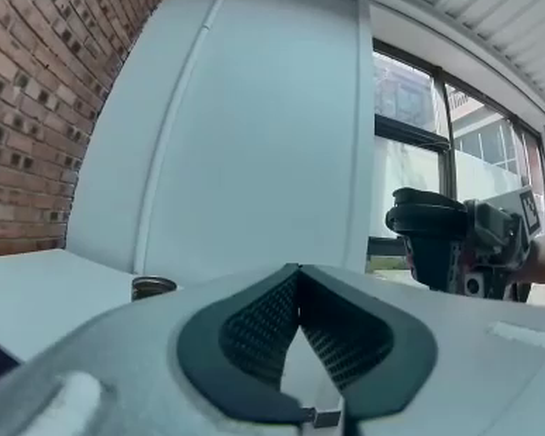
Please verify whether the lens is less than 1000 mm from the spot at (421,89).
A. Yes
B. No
B.
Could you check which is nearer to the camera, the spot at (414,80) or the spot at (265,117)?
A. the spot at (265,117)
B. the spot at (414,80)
A.
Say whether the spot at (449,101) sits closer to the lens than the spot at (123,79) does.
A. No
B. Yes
A.
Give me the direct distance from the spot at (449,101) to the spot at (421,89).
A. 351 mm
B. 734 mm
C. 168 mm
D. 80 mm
A.
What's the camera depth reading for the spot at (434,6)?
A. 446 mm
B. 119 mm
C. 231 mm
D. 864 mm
D.
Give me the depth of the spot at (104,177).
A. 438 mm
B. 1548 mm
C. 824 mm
C.
